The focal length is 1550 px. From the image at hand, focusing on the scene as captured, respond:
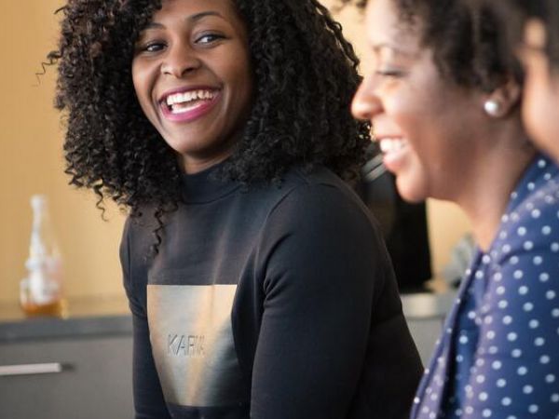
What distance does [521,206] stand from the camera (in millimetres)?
1109

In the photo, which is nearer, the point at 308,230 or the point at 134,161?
the point at 308,230

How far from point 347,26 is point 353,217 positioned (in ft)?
5.91

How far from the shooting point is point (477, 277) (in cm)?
117

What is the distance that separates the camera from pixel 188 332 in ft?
6.14

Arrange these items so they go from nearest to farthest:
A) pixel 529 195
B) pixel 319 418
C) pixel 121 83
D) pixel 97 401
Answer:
pixel 529 195, pixel 319 418, pixel 121 83, pixel 97 401

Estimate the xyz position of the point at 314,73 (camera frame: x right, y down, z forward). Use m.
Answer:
(0.04, -0.17, 1.94)

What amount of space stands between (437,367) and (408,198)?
0.14m

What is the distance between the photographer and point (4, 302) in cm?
403

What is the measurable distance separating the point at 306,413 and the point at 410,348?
0.16 metres

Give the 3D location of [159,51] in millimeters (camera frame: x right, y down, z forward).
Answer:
(-149, -197, 1966)

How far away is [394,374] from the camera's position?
5.68 ft

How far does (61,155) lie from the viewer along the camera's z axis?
3912 mm

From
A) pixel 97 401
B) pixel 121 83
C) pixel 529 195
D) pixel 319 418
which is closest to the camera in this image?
pixel 529 195

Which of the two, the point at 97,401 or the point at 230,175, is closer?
the point at 230,175

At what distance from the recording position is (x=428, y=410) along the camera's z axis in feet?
3.89

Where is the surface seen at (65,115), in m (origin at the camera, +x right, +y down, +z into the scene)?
(-0.30, -0.13, 2.26)

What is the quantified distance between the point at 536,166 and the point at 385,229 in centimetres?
200

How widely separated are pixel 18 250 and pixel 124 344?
98 centimetres

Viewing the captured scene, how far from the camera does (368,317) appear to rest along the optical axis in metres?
1.69

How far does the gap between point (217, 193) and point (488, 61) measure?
3.01ft

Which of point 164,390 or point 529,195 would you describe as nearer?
point 529,195

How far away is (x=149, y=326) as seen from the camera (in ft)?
6.52
